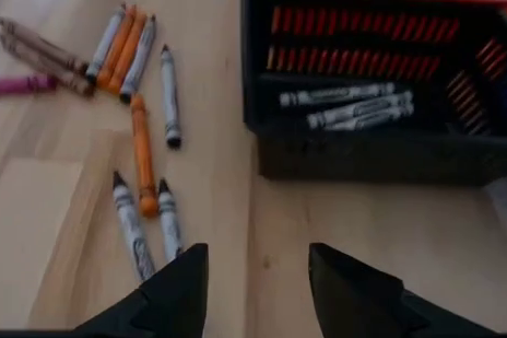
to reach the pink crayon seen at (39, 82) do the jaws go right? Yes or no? no
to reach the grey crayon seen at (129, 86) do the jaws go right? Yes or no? no
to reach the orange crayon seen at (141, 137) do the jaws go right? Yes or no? no
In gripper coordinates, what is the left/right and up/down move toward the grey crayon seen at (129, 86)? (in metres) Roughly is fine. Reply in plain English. To line the gripper up with the grey crayon seen at (129, 86) in its own frame, it should move 0.08 m left and 0.05 m up.
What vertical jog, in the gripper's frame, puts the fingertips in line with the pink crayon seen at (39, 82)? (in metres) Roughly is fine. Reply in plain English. For the arm to point straight at the pink crayon seen at (39, 82), its up/down shift in gripper coordinates is 0.05 m up.
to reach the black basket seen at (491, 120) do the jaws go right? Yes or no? yes
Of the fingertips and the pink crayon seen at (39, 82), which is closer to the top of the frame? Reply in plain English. The pink crayon seen at (39, 82) is nearer the top of the frame than the fingertips.
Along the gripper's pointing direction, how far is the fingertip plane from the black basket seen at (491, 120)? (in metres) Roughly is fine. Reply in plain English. Along the tool axis, the black basket seen at (491, 120) sits beyond the tool tip by 0.11 m.
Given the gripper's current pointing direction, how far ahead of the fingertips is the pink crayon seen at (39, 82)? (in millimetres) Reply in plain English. The pink crayon seen at (39, 82) lies ahead of the gripper tips, along the gripper axis, by 137 mm.
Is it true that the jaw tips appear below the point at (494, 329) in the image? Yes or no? No.
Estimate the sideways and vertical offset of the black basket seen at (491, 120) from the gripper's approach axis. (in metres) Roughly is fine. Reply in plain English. The sideways and vertical offset from the gripper's axis to the black basket seen at (491, 120) is 0.14 m right and 0.03 m up.
